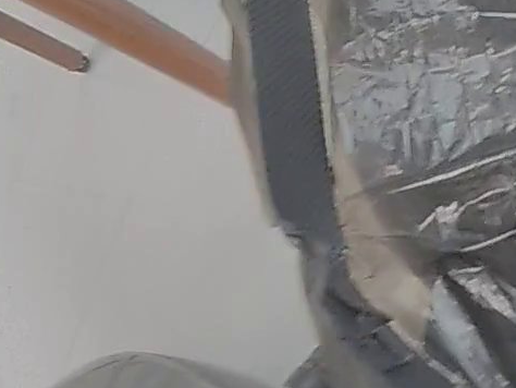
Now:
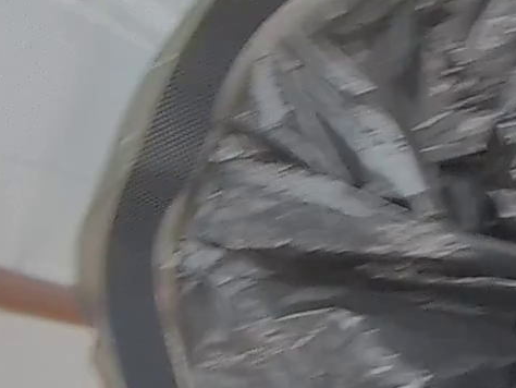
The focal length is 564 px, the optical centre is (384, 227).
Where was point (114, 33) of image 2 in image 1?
out of view
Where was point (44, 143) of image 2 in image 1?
out of view
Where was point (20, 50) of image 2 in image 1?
out of view
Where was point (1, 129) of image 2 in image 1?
out of view
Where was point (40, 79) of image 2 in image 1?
out of view
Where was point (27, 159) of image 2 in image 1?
out of view
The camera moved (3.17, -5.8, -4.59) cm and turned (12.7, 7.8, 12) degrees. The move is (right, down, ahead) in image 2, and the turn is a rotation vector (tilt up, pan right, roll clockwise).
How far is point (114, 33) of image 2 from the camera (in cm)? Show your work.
Match in image 1: out of view, so can't triangulate
Depth ≈ 68.3 cm
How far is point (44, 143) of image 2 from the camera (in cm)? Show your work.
Match in image 1: out of view, so can't triangulate
Depth ≈ 69.1 cm
